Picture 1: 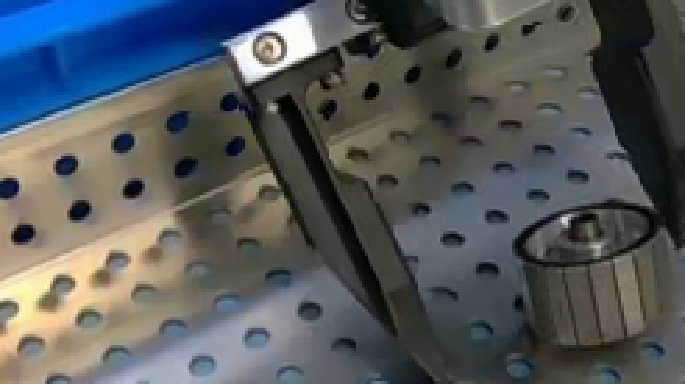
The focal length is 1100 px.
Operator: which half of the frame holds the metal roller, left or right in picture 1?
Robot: right
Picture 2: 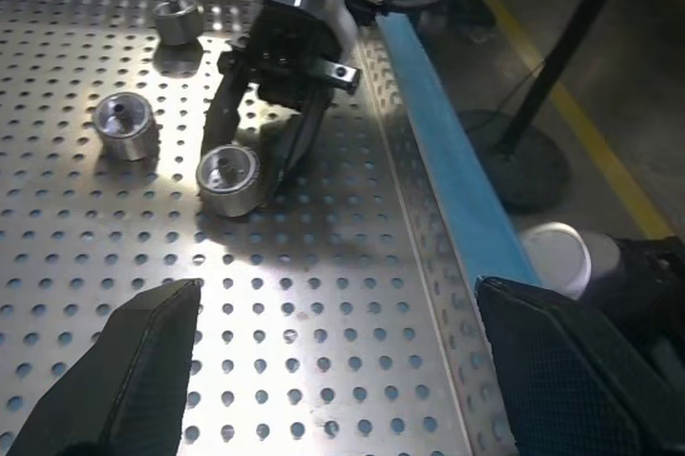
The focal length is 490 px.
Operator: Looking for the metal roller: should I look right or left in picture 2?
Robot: left
